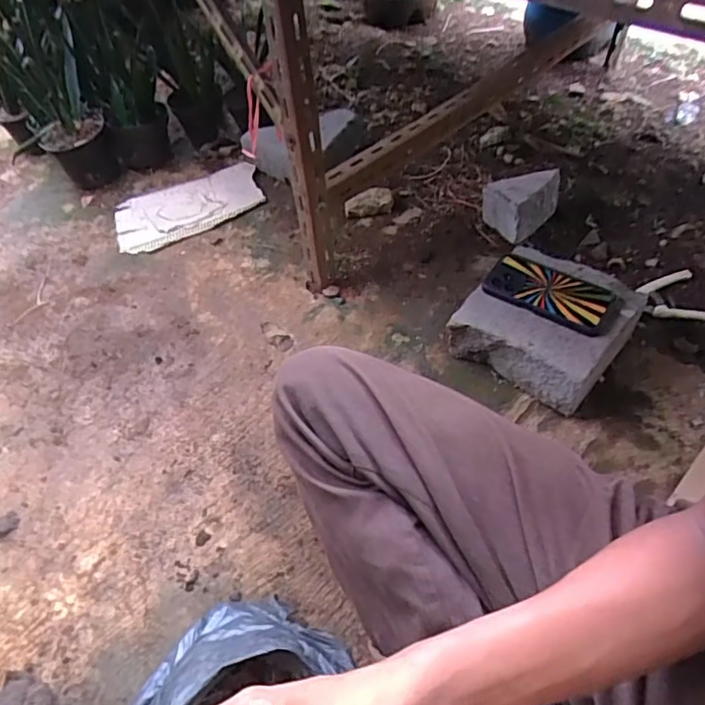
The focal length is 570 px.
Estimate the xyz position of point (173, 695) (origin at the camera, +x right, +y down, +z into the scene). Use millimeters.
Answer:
(-162, 310, 512)

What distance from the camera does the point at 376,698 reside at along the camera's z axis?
274 mm

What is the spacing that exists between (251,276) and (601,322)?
60.9 centimetres

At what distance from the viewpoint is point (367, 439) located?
20.28 inches

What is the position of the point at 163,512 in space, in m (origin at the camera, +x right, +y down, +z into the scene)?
(-0.257, 0.218, 0.771)

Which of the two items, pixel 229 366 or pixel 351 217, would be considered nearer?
pixel 229 366

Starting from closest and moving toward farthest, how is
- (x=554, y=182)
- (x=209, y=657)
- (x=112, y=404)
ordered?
(x=209, y=657) → (x=112, y=404) → (x=554, y=182)

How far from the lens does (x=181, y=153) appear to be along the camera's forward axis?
1377 mm

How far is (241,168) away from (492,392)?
2.551ft

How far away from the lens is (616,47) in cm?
175.9

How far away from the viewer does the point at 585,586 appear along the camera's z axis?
353mm

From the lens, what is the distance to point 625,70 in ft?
5.657

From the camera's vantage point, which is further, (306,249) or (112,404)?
(306,249)

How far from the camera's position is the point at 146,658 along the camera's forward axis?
2.144ft

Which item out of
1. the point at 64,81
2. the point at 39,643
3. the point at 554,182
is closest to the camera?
the point at 39,643

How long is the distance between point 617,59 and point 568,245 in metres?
1.046

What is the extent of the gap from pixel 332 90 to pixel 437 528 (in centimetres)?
137.2

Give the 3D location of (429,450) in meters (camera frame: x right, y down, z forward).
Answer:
(0.069, 0.088, 0.512)

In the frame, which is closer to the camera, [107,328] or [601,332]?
[601,332]

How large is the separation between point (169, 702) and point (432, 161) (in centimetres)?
112.6

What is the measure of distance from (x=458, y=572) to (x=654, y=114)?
146.9 cm

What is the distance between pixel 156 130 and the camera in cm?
132.7

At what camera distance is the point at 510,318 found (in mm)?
791
